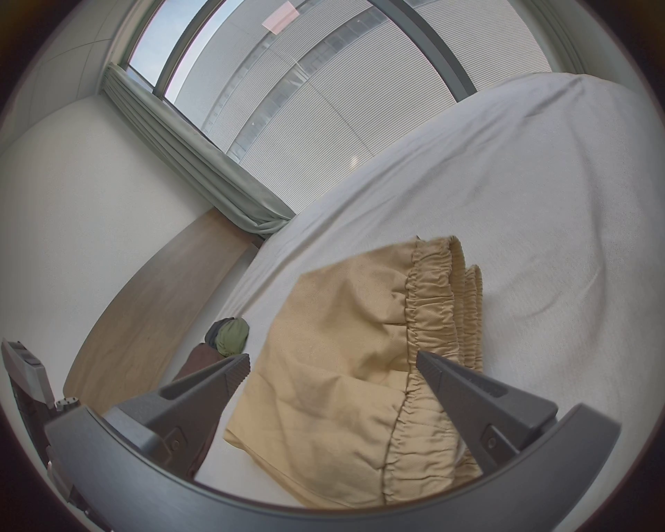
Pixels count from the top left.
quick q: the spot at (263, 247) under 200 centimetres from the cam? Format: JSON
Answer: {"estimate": true}
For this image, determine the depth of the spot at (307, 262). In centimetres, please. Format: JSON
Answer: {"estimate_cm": 41.7}
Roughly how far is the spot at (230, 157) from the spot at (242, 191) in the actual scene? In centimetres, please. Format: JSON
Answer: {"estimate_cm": 29.7}
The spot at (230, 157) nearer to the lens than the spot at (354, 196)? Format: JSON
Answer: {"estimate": false}
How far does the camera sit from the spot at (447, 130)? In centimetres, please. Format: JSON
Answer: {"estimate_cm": 38.8}
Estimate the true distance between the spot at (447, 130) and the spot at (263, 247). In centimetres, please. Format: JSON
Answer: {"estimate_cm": 113.5}
